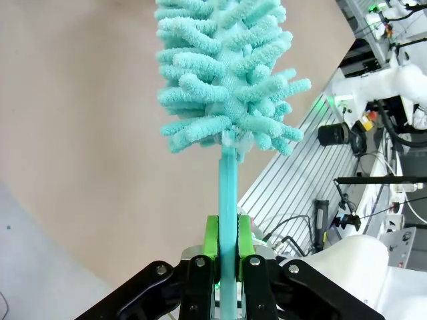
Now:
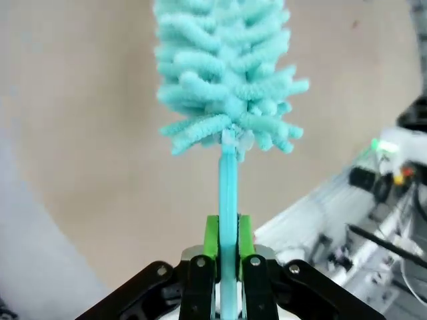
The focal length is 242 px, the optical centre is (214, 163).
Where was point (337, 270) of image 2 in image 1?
[347, 229]
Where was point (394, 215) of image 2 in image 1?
[380, 160]
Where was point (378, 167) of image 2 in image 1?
[343, 120]
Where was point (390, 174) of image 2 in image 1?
[358, 123]
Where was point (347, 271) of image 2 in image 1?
[357, 227]
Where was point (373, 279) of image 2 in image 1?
[387, 229]
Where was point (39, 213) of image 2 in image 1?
[32, 237]
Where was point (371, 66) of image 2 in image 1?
[293, 27]
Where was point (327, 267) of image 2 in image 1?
[335, 230]
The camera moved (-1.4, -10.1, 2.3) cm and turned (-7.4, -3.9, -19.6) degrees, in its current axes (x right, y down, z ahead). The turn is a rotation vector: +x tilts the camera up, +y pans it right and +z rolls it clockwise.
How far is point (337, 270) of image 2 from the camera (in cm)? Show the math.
Match in image 1: (347, 229)
Lens distortion: too large to triangulate
Depth: about 79.0 cm
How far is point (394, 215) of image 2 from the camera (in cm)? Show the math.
Match in image 1: (380, 160)
Lens distortion: too large to triangulate
Depth: about 88.9 cm
